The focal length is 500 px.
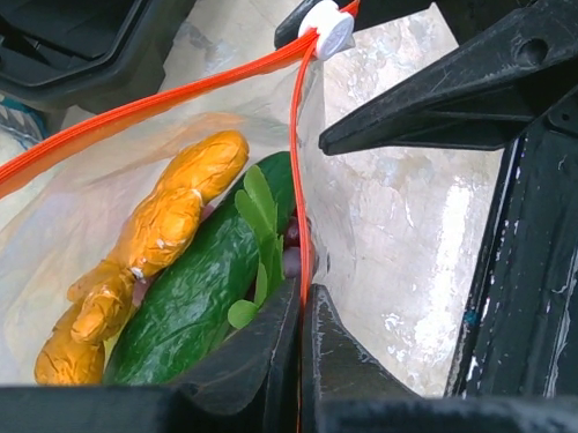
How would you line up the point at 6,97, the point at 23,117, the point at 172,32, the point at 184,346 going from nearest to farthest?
the point at 184,346 → the point at 6,97 → the point at 23,117 → the point at 172,32

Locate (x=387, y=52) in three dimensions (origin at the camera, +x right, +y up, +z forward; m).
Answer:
(0.083, 0.137, 0.408)

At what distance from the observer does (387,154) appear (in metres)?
0.394

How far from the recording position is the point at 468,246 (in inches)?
15.06

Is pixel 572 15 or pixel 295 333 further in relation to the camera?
pixel 572 15

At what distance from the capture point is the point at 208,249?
197 millimetres

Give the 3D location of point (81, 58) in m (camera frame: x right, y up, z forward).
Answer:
(-0.162, 0.125, 0.403)

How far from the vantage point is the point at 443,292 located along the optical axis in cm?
37.6

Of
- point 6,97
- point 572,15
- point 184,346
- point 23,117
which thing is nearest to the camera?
point 572,15

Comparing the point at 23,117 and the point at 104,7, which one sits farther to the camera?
the point at 104,7

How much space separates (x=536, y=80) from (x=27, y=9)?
398mm

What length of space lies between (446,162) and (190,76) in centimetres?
21.7

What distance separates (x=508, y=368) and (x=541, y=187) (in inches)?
5.71

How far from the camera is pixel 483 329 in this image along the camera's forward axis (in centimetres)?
36.9

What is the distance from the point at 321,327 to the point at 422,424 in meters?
0.073

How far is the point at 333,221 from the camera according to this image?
382 mm

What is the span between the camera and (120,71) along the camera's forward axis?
11.59 inches

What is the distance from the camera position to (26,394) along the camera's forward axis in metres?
0.035

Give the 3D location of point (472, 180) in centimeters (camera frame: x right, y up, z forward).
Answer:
(14.8, 2.9, 39.1)

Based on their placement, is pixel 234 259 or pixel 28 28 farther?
pixel 28 28

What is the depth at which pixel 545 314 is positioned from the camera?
1.207ft

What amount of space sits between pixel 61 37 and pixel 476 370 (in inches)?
16.16

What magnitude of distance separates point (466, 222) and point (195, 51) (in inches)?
10.10
